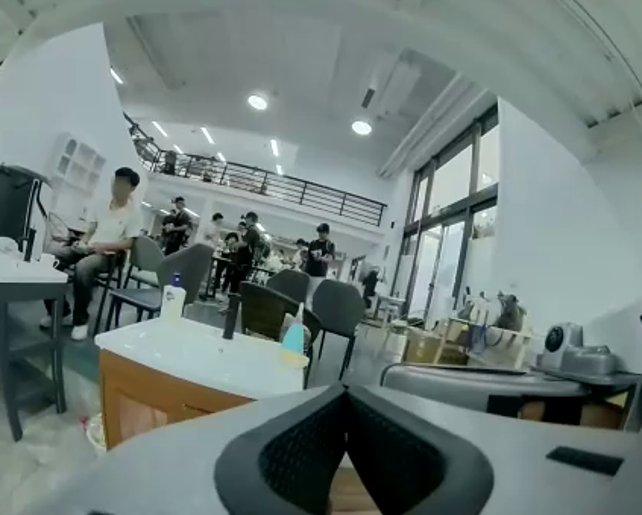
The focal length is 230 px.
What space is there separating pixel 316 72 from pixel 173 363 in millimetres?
6004

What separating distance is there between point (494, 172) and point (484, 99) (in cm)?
144.6

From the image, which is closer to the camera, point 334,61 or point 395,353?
point 395,353

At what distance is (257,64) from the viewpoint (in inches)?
175.47

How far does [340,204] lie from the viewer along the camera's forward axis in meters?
6.198

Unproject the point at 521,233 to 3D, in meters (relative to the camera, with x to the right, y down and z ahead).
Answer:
(2.207, -0.304, 2.002)

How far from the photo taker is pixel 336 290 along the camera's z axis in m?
1.793

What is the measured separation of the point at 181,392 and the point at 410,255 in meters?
5.360

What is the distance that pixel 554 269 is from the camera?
1511 millimetres

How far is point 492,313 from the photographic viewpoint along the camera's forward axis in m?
1.439

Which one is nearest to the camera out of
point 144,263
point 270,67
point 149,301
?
point 149,301

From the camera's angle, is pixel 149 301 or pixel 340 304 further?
pixel 340 304

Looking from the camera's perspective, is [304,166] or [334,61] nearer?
[334,61]

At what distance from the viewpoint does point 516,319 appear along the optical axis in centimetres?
123.4

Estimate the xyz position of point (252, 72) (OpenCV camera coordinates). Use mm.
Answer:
(-1726, -4502, 4703)

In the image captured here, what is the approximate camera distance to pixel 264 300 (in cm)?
114.4

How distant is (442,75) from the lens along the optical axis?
3561 millimetres

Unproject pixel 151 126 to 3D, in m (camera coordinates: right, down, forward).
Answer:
(-5.423, -4.161, 5.945)

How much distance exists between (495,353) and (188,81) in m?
8.247

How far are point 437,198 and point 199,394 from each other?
17.356 feet

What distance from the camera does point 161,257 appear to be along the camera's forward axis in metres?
1.686

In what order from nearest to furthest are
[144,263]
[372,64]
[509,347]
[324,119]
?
[509,347] → [144,263] → [372,64] → [324,119]

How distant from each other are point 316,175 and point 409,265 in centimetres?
351.9
